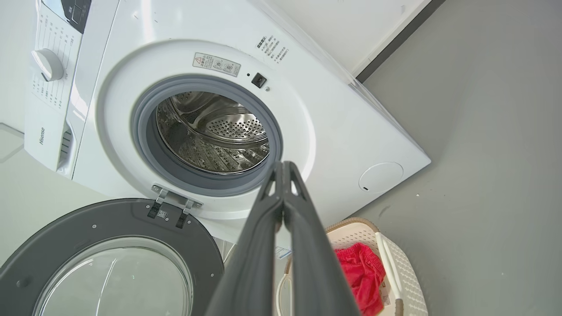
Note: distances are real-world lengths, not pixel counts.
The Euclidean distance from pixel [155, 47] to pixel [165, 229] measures 16.8 inches.
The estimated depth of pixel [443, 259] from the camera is 17.8 inches.
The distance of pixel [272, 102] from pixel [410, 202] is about 17.7 inches.
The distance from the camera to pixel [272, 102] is 17.6 inches.
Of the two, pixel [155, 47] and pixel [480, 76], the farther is pixel [480, 76].
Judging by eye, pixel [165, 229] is 21.9 inches from the camera.
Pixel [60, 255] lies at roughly 17.0 inches from the camera.
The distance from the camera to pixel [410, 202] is 22.5 inches.
